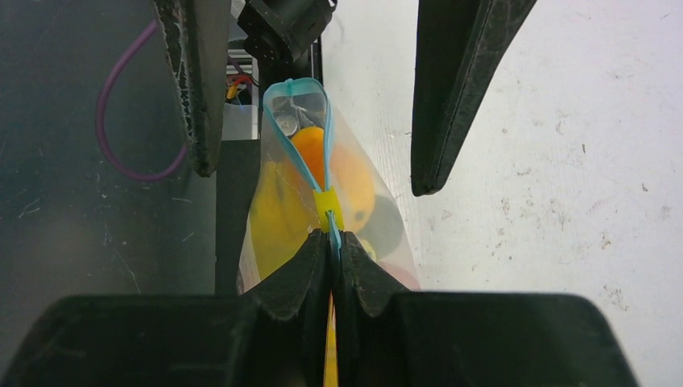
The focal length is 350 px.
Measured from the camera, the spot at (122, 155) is 17.1in away.
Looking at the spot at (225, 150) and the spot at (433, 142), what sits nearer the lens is the spot at (433, 142).
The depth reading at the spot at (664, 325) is 16.6in.
